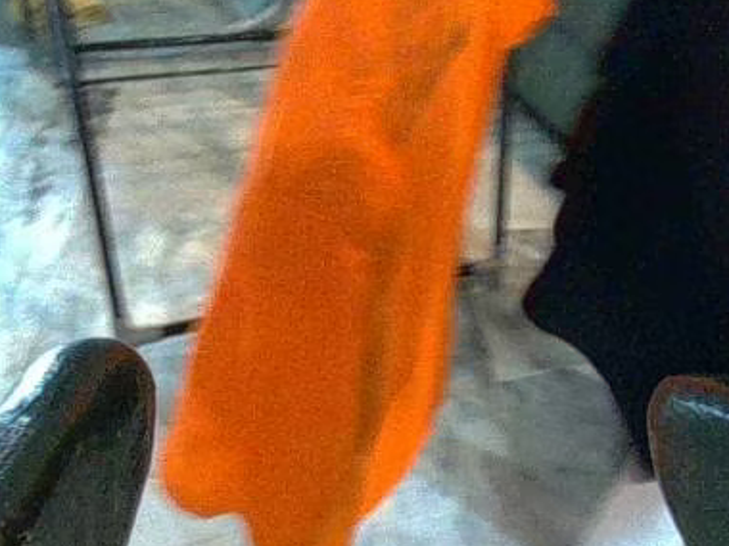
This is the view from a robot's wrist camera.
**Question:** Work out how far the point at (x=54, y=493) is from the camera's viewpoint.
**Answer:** 6.5 centimetres

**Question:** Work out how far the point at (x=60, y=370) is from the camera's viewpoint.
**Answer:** 8.4 centimetres

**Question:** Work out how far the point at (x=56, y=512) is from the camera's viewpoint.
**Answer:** 6.5 centimetres

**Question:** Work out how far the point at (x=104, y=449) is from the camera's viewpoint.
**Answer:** 7.5 centimetres

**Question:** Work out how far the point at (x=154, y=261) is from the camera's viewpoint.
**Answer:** 110.9 centimetres

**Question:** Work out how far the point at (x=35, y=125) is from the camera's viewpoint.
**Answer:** 132.0 centimetres

